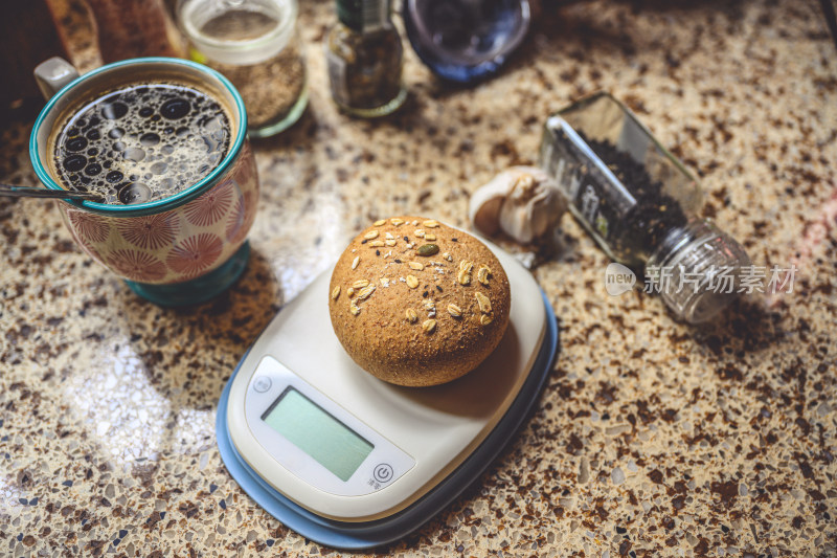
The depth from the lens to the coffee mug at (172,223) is 42.3 cm.
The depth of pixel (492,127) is 57.7 cm.
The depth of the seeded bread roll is 42.6 cm.
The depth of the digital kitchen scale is 43.9 cm.
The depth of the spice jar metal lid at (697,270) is 47.9 cm.
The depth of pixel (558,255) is 52.5 cm.
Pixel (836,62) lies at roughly 60.6 cm from the camera.
